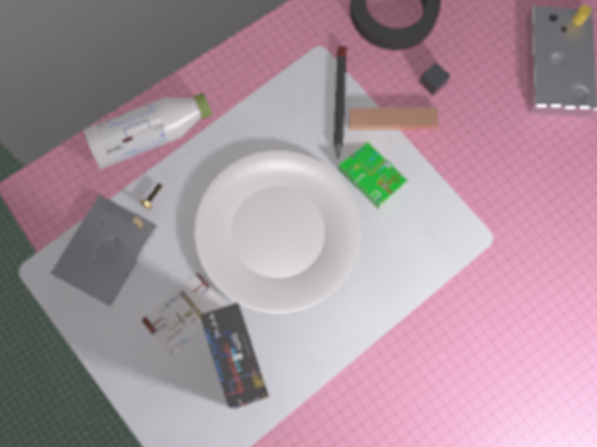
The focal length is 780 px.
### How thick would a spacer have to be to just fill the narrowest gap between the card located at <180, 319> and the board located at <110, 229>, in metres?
0.038

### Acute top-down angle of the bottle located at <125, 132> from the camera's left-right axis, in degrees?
24

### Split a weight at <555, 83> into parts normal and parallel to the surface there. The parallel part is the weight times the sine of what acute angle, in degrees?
0

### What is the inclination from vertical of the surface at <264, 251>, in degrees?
90

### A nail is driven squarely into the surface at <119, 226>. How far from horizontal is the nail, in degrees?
90

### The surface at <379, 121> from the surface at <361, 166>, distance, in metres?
0.063

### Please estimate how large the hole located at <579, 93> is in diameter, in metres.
0.022

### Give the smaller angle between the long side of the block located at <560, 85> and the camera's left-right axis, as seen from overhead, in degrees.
87

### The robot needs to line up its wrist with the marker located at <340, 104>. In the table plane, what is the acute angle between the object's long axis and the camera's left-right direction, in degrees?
87

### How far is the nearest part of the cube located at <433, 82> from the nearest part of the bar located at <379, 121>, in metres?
0.021

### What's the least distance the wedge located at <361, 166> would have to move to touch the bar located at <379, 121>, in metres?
0.015

